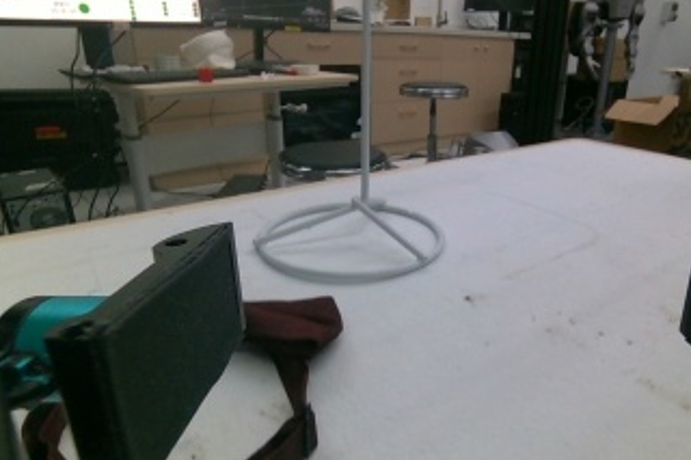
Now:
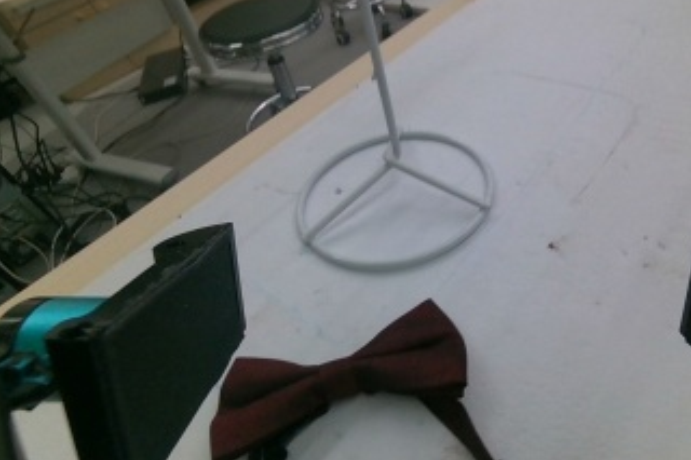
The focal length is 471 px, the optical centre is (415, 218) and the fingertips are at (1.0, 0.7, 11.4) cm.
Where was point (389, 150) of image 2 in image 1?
[358, 195]
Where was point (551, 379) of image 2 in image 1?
[408, 382]
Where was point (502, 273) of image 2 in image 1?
[411, 303]
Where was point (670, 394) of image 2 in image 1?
[520, 424]
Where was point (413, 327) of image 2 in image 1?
[303, 306]
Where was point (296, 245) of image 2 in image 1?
[249, 248]
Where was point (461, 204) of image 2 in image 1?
[404, 254]
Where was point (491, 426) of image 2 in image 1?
[326, 400]
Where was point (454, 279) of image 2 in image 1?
[365, 298]
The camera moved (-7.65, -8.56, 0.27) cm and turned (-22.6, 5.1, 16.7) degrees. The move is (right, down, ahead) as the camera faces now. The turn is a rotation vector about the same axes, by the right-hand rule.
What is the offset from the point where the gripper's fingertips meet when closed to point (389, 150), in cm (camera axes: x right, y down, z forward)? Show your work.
Match in image 1: (358, 195)
Lens distortion: small
With the camera's turn undone = (358, 195) rotated by (22.6, -5.1, -16.7) degrees = (273, 22)
Disparity in y = 22 - 150 = -128 px
Pixels from centre = 22 - 218 = -196 px
Depth = (focal length * move down - pixels from centre * move ahead) / disparity = (471 * (-8.56) - (-196) * 0.27) / (-128) = (-4031.76 - (-52.92)) / (-128) = -3978.84 / (-128) = 31.1 cm
Right of the camera = (x - centre x) * depth / focal length = (389 - 415) * 31.1 / 471 = -1.7 cm
Down from the camera = (y - centre y) * depth / focal length = (150 - 218) * 31.1 / 471 = -4.5 cm
From the fingertips = (right, down, depth) - fingertips = (-1.7, -4.5, 31.1) - (1.0, 0.7, 11.4) = (-2.7, -5.2, 19.7) cm
Would closing now pinch that exact spot? no
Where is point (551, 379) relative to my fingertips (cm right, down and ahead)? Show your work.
Match in image 1: (408, 382)
Lens distortion: small
With the camera's turn undone = (408, 382) rotated by (22.6, -5.1, -16.7) degrees = (386, 194)
Disparity in y = 194 - 379 = -185 px
Pixels from centre = 194 - 218 = -24 px
Depth = (focal length * move down - pixels from centre * move ahead) / disparity = (471 * (-8.56) - (-24) * 0.27) / (-185) = (-4031.76 - (-6.48)) / (-185) = -4025.28 / (-185) = 21.8 cm
Right of the camera = (x - centre x) * depth / focal length = (551 - 415) * 21.8 / 471 = 6.3 cm
Down from the camera = (y - centre y) * depth / focal length = (379 - 218) * 21.8 / 471 = 7.5 cm
From the fingertips = (right, down, depth) - fingertips = (6.3, 7.5, 21.8) - (1.0, 0.7, 11.4) = (5.3, 6.8, 10.4) cm
Would closing now pinch that exact spot? no
